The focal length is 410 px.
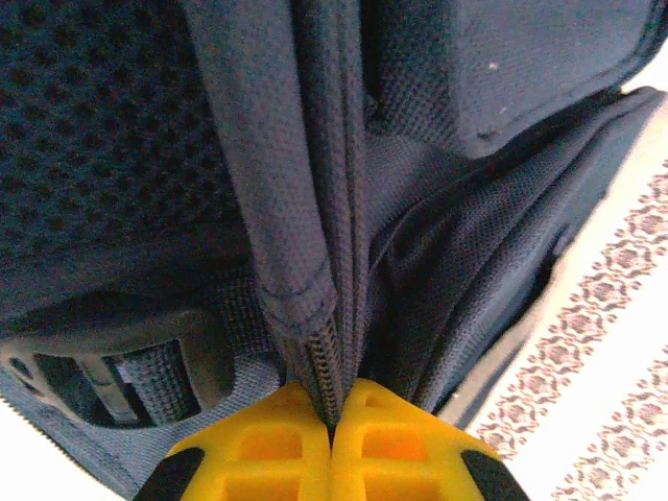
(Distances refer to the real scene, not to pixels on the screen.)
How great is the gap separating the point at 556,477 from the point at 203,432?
0.732 metres

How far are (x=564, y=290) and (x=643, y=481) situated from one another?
0.907ft

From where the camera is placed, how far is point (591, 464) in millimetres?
595

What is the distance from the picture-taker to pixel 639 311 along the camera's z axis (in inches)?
23.43

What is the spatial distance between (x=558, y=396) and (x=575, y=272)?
195mm

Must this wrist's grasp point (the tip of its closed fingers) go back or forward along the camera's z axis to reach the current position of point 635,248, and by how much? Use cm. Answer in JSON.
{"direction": "forward", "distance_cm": 51.7}

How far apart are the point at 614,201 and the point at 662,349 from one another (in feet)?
0.742

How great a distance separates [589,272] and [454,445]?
69.6 cm

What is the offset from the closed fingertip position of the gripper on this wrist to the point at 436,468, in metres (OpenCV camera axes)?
(0.015, -0.003, -0.034)

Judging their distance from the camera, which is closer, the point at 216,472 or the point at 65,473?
the point at 216,472

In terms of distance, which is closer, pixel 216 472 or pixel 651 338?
pixel 216 472

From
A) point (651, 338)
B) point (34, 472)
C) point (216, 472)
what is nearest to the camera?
point (216, 472)

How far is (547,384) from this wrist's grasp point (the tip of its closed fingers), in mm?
677

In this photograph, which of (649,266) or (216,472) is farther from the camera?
(649,266)

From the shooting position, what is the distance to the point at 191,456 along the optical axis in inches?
2.41

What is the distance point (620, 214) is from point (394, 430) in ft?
2.355

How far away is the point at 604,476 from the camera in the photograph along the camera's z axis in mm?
584

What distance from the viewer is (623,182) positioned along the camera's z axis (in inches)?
24.95

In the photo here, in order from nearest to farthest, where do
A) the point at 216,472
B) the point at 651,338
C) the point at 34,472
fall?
the point at 216,472
the point at 34,472
the point at 651,338

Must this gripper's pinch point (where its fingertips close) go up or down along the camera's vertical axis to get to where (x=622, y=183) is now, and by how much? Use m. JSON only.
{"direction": "up", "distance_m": 0.145}

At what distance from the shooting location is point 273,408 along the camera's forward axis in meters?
0.075

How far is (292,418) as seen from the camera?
0.238 ft

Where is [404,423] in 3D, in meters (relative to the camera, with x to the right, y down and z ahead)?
(0.013, 0.029, 0.071)

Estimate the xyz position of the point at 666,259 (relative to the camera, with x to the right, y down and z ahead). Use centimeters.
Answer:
(49.1, 0.8, 58.7)

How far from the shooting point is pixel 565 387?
2.073ft

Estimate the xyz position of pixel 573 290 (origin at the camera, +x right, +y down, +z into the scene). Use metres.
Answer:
(0.393, 0.059, 0.649)

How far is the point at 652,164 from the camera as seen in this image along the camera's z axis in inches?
24.25
